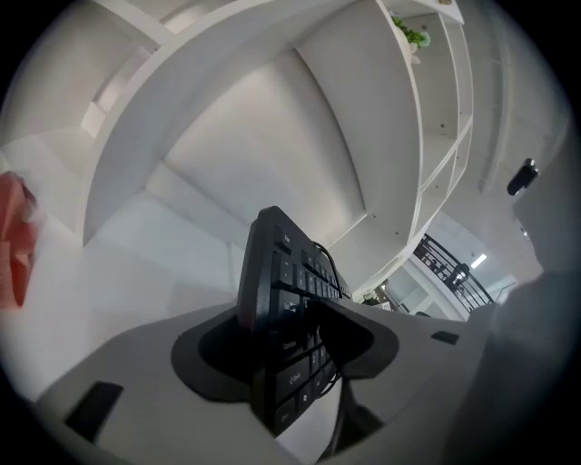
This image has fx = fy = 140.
[request] whats closer to the camera the point at column 295, row 278 or the point at column 254, row 300
[reply] the point at column 254, row 300
[request] How far back from the lens is the point at column 346, row 317 in mm?
[reply] about 77mm
[request] Distance from the point at column 375, row 312 to the point at column 346, row 317 in mm?
[reply] about 21mm
[request] If I'm looking through this camera, how far away is the point at column 253, row 289 in mm?
[reply] about 80mm
[request] Estimate the distance from the camera to the point at column 258, row 272. Answer in mm.
[reply] about 86mm
[request] How far off is the point at column 253, row 289 from the point at column 258, row 272 in mm?
[reply] about 11mm
[request] How far does the point at column 375, row 312 lie from the point of view of this shot in mm?
[reply] about 76mm
